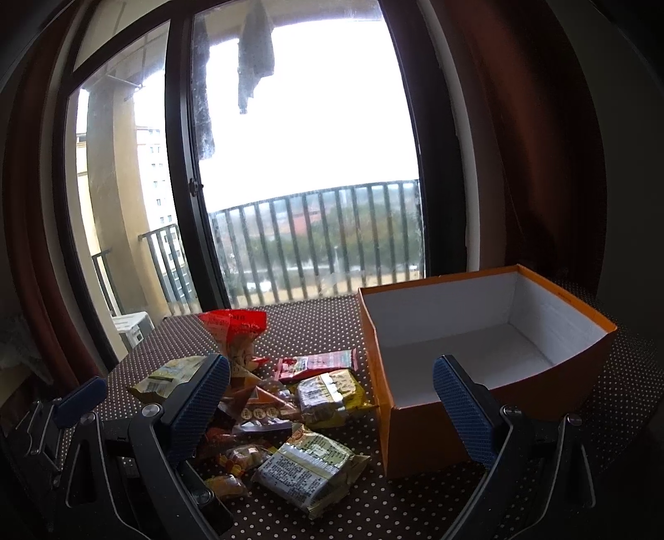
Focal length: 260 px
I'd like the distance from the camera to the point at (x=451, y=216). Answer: 69.3 centimeters.
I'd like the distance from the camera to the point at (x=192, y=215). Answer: 69.1 centimeters.
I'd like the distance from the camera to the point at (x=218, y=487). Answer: 17.8 centimeters.
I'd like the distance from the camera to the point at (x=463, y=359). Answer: 33.8 centimeters.
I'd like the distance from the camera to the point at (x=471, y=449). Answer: 6.6 centimeters.
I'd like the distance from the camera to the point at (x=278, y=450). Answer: 21.8 centimeters.
